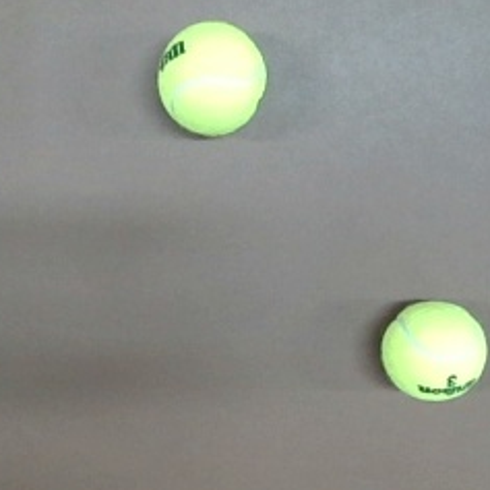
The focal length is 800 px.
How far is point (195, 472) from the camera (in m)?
0.596
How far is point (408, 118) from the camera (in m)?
0.539
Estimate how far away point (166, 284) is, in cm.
56.2
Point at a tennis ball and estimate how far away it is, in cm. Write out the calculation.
Position in the image: (213, 69)
Endpoints: (173, 39), (250, 117)
Size in the image = √((250 - 173)² + (117 - 39)²) = 110 px
Real size ≈ 6.6 cm
Depth = focal length × real size / size in the image = 800 × 6.6 / 110 = 48.0 cm
